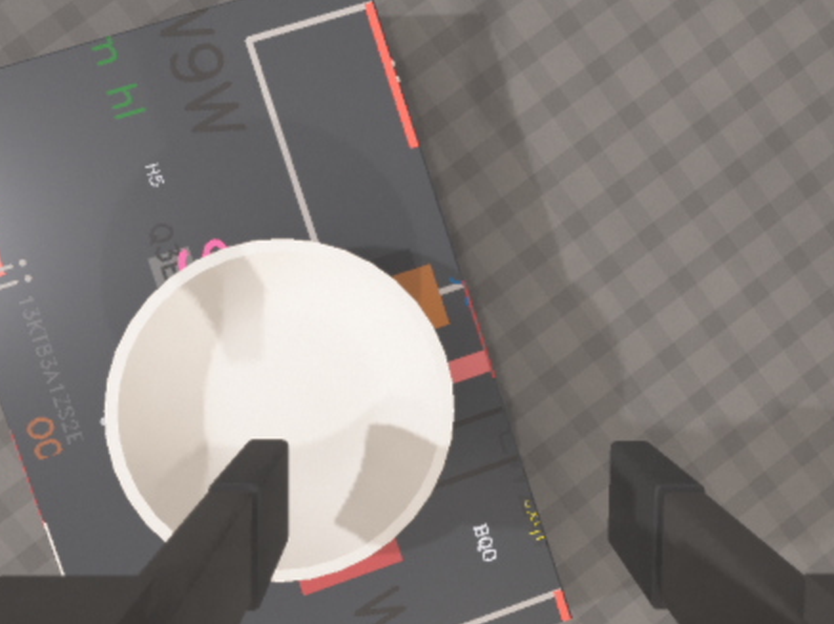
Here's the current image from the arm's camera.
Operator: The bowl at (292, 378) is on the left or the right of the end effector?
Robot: left
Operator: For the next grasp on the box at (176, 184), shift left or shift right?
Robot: left
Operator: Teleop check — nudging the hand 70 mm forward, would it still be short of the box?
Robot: Nope.
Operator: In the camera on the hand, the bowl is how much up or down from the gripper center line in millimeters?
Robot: up by 23
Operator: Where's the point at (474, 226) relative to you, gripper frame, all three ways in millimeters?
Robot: right by 13, then up by 67, then forward by 71
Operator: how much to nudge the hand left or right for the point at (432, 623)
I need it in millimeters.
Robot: left by 3
